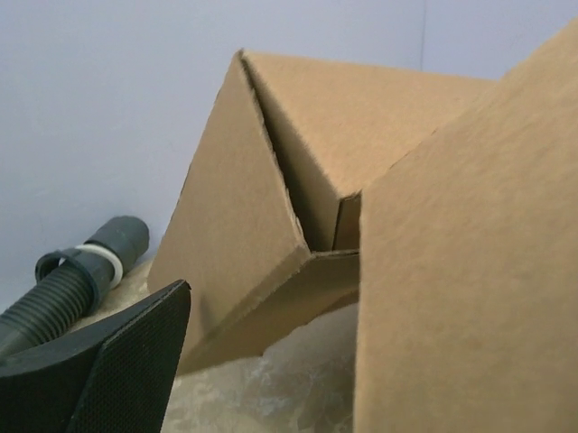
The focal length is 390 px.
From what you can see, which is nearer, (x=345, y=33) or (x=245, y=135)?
(x=245, y=135)

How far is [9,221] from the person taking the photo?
15.20 inches

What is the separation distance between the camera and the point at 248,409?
11.18 inches

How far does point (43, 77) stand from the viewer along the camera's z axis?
36.7 cm

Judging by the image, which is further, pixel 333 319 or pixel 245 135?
pixel 333 319

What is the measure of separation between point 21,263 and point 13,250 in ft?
0.054

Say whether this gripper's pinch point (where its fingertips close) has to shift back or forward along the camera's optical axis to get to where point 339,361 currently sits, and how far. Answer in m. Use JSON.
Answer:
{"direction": "forward", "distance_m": 0.160}

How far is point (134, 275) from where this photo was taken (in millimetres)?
429

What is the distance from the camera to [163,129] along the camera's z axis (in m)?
0.458

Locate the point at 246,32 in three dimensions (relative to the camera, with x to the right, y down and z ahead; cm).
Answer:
(-5.3, -22.9, 48.5)

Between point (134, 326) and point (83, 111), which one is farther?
point (83, 111)

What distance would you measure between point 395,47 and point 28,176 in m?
0.595

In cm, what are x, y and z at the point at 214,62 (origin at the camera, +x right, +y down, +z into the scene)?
(-8.9, -18.5, 47.2)

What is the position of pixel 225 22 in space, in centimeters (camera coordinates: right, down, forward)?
(-7.5, -23.0, 46.3)

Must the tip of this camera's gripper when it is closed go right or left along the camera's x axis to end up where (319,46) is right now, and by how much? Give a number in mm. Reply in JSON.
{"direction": "right", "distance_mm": 46}

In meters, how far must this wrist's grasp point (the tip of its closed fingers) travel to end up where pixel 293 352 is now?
0.193

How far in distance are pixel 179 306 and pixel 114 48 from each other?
14.29 inches

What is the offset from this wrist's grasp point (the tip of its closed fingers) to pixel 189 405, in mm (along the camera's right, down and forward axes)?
(-74, 116, 144)

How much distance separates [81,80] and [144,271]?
204 millimetres

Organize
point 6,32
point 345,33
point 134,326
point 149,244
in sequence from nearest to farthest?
point 134,326, point 6,32, point 149,244, point 345,33

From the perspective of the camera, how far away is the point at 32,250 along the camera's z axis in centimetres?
40.7

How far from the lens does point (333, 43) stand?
58.7 cm

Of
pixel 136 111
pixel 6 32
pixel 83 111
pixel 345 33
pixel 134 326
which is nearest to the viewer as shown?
pixel 134 326

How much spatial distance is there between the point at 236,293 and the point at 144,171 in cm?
37.5

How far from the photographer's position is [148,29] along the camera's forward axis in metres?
0.411

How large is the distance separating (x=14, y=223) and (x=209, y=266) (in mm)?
344

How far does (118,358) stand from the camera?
0.282 ft
